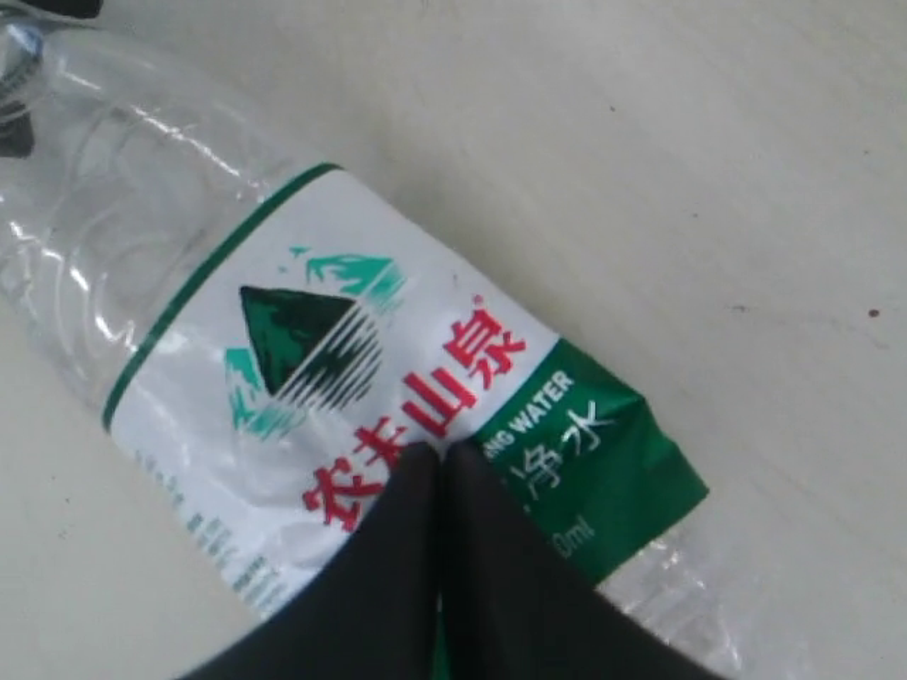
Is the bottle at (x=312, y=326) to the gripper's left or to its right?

Left

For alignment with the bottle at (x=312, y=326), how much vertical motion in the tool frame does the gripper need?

Up by 2.7 cm

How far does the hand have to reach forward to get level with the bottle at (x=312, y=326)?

Approx. 1.0 cm

